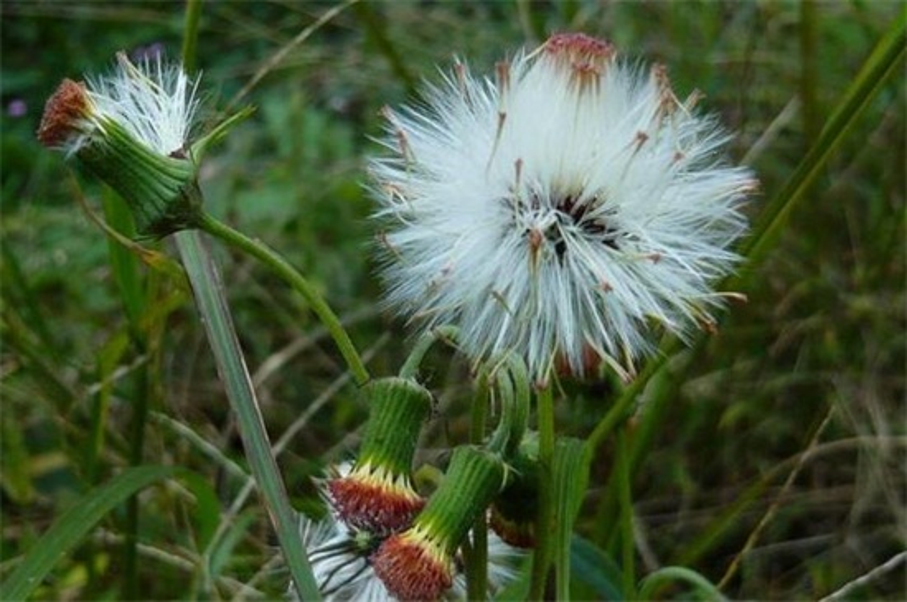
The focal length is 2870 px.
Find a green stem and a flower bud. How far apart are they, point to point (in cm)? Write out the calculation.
Green stem: pixel (545, 493), depth ~ 19.5 cm
Flower bud: pixel (132, 139), depth ~ 19.2 cm
Difference in the image plane ~ 3.7 cm
Depth difference = 19.5 - 19.2 = 0.3 cm
Distance = sqrt(difference in the image plane**2 + depth difference**2) = sqrt(3.7**2 + 0.3**2) = 3.7 cm
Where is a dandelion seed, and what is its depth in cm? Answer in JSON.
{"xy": [556, 210], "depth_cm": 19.4}
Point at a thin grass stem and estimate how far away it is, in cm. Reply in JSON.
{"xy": [244, 406], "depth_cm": 19.2}
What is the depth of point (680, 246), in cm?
19.7
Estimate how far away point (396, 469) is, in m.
0.19
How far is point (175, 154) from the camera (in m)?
0.20
